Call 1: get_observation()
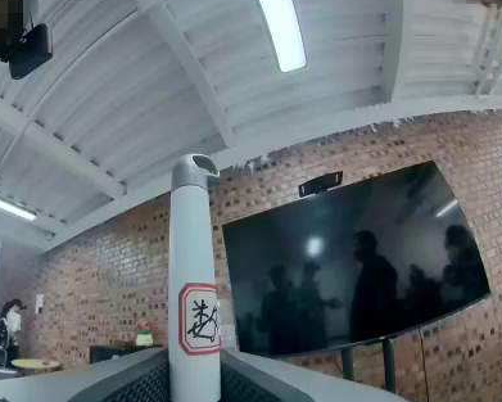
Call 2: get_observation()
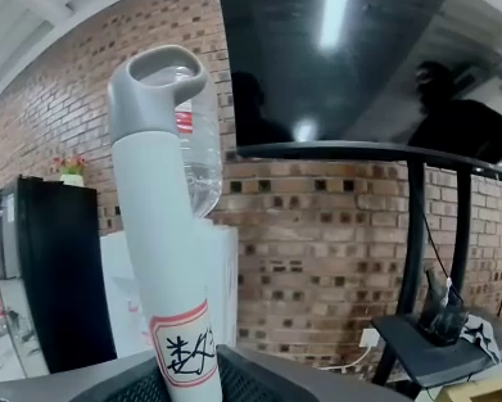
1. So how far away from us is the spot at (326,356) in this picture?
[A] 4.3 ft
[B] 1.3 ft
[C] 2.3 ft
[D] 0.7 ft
[C]
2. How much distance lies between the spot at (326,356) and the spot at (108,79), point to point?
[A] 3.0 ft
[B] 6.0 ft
[B]
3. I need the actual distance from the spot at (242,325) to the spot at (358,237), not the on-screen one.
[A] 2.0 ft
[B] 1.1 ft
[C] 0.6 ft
[A]
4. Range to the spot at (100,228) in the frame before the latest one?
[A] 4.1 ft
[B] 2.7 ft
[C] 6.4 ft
[C]
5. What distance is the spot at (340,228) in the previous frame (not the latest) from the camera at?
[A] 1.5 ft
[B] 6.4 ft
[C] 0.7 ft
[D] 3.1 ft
[D]
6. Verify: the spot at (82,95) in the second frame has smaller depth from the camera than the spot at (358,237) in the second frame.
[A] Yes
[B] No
[B]
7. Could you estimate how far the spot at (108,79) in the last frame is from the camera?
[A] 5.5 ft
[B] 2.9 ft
[B]
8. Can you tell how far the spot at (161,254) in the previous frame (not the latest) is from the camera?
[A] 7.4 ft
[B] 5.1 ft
[B]
